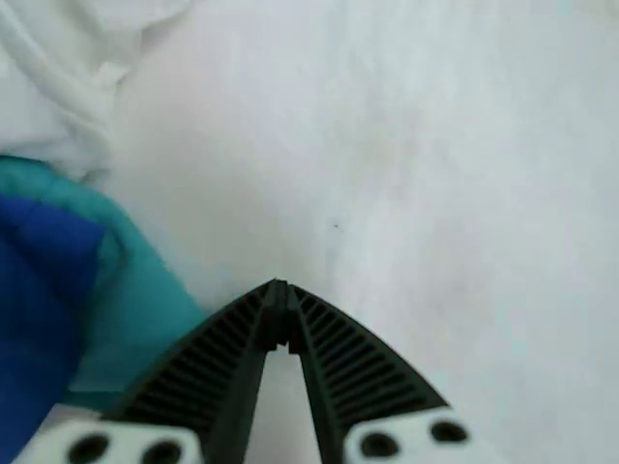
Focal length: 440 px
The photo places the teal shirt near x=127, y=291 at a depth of 139 millimetres.
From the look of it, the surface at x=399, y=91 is 130 millimetres from the camera.
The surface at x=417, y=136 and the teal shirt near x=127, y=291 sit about 102 millimetres from each other.
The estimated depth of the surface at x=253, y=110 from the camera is 139 millimetres.
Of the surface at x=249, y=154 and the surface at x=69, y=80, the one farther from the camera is the surface at x=249, y=154.
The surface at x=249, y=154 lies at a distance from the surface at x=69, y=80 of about 52 millimetres.
